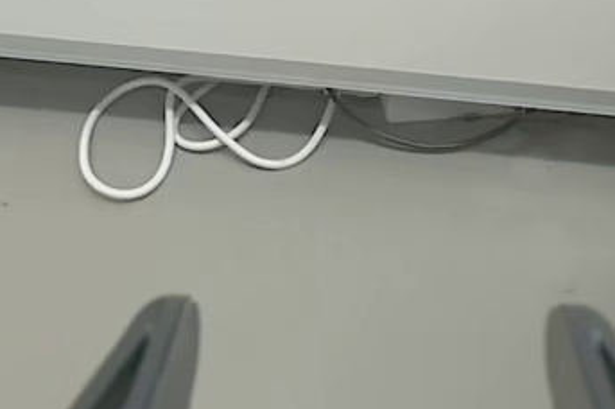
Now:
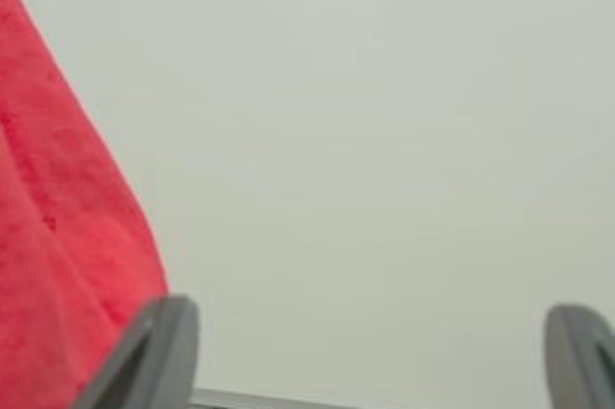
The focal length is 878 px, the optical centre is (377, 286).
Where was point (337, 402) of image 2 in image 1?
[109, 41]
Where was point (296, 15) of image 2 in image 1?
out of view
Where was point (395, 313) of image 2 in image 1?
out of view
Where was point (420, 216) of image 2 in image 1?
out of view
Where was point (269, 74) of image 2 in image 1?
out of view
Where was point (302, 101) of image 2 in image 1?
out of view
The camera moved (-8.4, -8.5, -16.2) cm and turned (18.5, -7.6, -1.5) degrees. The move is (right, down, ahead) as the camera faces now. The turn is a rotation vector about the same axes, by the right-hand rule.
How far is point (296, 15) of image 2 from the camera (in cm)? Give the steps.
Match in image 1: out of view, so can't triangulate
Depth by eye ≈ 71.6 cm
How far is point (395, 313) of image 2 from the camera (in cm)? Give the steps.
Match in image 1: out of view, so can't triangulate
Depth by eye ≈ 81.8 cm
